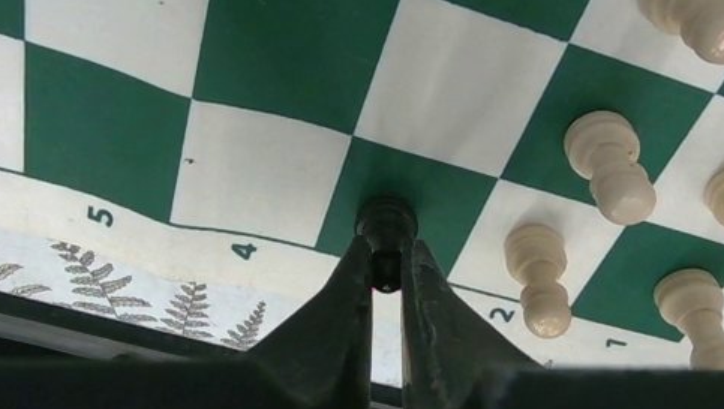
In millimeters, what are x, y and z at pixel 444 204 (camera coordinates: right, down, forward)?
(21, 0, 162)

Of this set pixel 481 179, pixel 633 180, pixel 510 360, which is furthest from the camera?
pixel 481 179

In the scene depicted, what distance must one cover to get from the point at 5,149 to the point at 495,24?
118 millimetres

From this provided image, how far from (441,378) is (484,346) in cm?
1.4

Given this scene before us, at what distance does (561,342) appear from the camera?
192mm

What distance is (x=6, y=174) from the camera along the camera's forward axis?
0.16 m

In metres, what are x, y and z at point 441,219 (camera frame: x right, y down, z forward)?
(0.020, 0.004, 0.165)

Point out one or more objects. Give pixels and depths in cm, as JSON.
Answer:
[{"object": "small black pawn", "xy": [385, 225], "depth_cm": 15.5}]

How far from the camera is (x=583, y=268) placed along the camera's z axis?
17.3cm

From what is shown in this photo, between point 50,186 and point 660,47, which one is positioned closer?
point 660,47

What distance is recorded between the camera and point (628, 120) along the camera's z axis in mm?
145

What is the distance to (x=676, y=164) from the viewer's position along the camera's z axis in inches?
5.96

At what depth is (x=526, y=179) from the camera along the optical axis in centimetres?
15.6

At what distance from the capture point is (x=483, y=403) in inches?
1.33

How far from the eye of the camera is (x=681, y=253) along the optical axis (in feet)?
0.55

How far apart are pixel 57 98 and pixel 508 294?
0.407 ft

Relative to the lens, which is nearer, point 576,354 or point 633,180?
point 633,180

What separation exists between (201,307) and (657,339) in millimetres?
133
